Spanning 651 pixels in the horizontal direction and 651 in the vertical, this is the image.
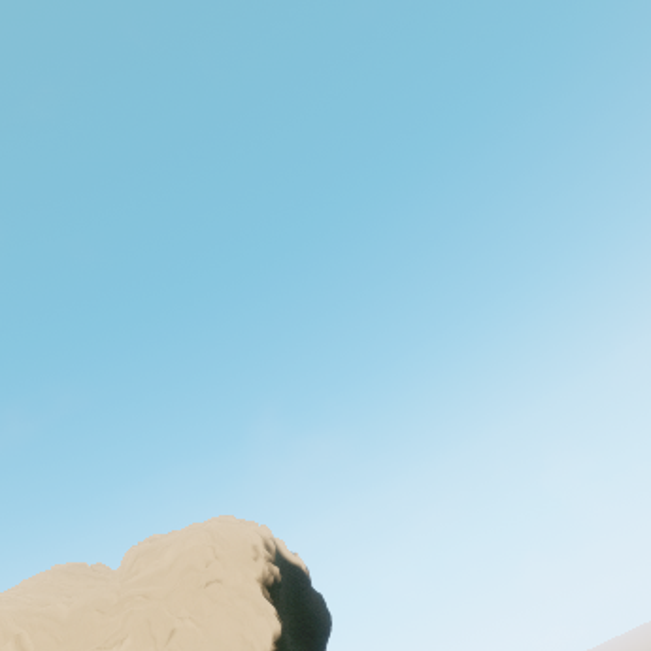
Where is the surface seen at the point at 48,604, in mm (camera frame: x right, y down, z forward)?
(-17070, 17430, 33189)

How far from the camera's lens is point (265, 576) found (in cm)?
3257

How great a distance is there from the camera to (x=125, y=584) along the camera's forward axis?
33.1 meters

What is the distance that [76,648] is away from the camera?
2862 cm

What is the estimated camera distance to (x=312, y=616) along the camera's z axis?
36.3m

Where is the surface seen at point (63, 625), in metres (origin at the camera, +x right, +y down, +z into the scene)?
(-15.08, 17.46, 30.87)

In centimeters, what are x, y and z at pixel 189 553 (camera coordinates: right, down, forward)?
(-790, 1348, 3220)

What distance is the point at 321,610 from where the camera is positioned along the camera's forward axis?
37.9 m

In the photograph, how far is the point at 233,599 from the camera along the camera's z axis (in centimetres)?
2923

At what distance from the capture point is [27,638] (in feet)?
96.3

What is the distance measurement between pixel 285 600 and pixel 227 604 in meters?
9.23

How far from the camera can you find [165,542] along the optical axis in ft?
122

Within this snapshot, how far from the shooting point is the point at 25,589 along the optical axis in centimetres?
4494

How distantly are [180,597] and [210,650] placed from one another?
395cm
